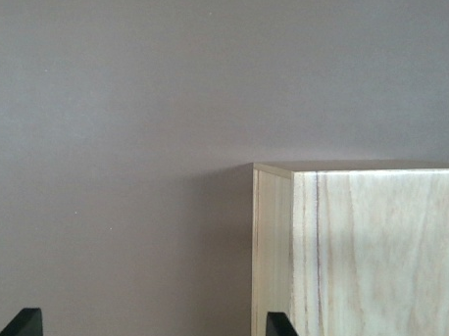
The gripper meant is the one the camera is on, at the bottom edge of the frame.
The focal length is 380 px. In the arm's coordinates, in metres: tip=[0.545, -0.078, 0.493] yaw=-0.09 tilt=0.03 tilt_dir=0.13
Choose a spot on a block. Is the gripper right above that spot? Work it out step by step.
Block: at (370, 250)
Spot straight below the gripper: (164, 202)
Gap right in the image ≈ 0.253 m
Gap up in the image ≈ -0.039 m
Image right, in the arm's axes = (cos(yaw), sin(yaw)) = (cos(-0.09), sin(-0.09)) = (0.996, -0.090)
Image up, in the arm's axes = (-sin(yaw), cos(yaw)) = (0.090, 0.996)
Move = gap right × image right + gap up × image up = 0.253 × (0.996, -0.090) + (-0.039) × (0.090, 0.996) = (0.248, -0.062) m
Goal = tip + move = (0.545, -0.078) + (0.248, -0.062) = (0.793, -0.140) m
Distance to move = √(0.248² + (-0.062)²) = 0.256 m
Lined up (within 0.02 m)? 0.256 ≥ 0.02, so no
